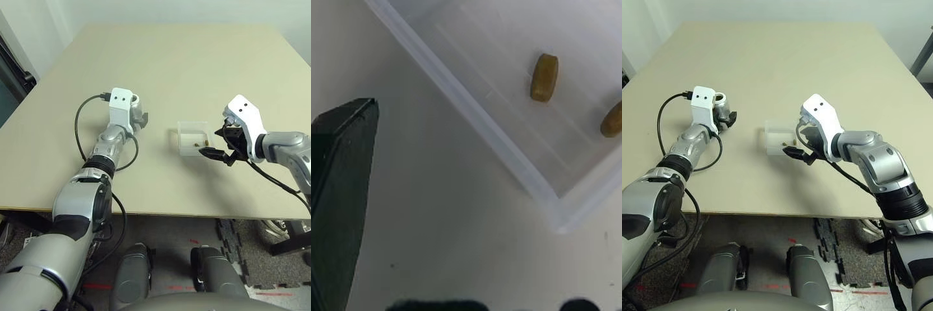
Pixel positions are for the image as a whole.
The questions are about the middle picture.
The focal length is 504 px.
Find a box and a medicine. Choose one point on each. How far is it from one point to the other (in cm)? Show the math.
Box: at (556, 22), depth ≈ 20.7 cm
Medicine: at (546, 75), depth ≈ 18.8 cm
Gap across the image ≈ 2.3 cm
Depth gap = 20.7 − 18.8 = 1.9 cm
Straight-line distance = √(gap across the image² + depth gap²) = √(2.3² + 1.9²) = 3.0 cm
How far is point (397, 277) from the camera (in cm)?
16.9
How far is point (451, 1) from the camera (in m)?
0.21
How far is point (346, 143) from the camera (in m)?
0.10
